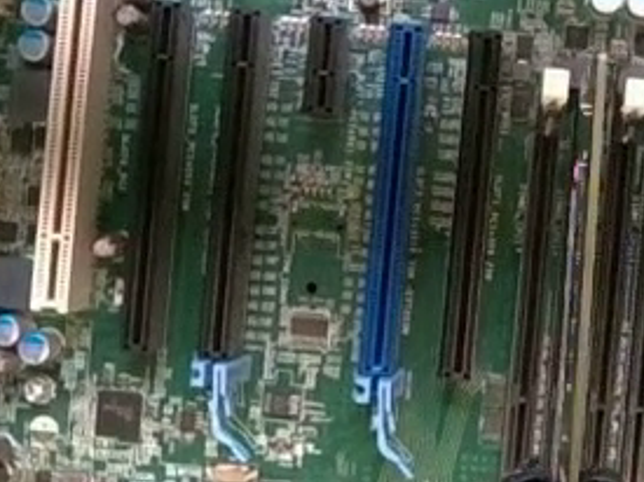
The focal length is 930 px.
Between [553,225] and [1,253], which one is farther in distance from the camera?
[1,253]

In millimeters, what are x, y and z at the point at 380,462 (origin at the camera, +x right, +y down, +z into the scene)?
(16, 59, 246)

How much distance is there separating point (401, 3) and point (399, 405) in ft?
0.351

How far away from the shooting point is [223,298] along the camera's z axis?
242 millimetres

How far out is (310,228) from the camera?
249 mm

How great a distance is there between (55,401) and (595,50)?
171 millimetres

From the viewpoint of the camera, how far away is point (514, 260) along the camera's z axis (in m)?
0.240

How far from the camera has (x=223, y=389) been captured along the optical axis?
236 mm

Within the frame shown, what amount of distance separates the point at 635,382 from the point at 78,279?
0.146m

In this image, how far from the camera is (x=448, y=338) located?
0.233 meters

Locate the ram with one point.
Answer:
(588, 258)

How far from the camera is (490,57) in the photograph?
232 millimetres

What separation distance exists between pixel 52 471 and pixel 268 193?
0.093 metres

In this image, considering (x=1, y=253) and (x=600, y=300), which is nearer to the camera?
(x=600, y=300)

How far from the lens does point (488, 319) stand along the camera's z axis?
24.1 centimetres

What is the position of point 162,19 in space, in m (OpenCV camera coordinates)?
(-0.039, -0.056, 0.243)

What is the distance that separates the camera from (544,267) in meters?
0.236
